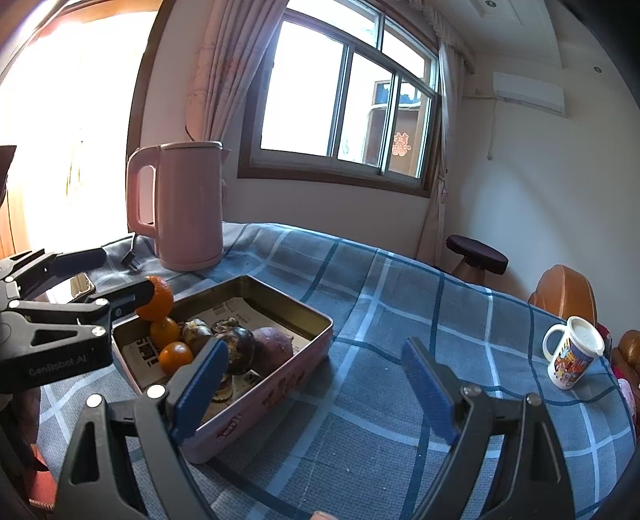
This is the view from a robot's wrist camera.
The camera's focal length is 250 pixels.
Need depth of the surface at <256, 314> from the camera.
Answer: I'd estimate 12.7 inches.
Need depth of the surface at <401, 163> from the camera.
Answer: I'd estimate 76.5 inches.
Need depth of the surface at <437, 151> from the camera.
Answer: I'd estimate 76.1 inches.
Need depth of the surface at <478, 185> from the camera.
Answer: I'd estimate 76.9 inches.
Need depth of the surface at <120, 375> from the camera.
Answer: I'd estimate 7.1 inches.
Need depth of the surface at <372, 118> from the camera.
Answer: I'd estimate 59.7 inches.
